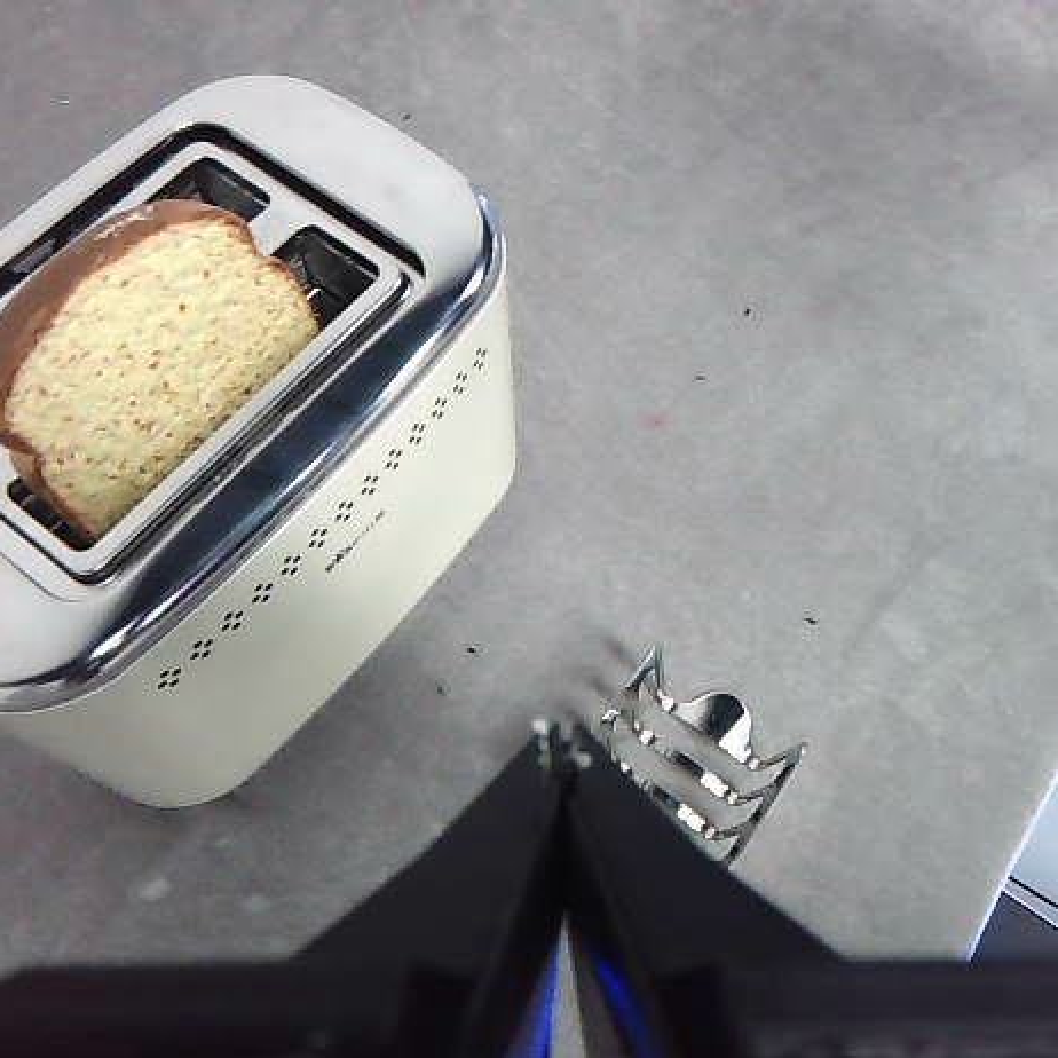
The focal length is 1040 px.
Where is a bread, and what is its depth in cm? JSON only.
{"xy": [161, 319], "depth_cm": 32.3}
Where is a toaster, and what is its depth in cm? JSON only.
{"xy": [161, 651], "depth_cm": 33.0}
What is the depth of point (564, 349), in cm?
57.6
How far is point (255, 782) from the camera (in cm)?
47.5
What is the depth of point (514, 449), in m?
0.500
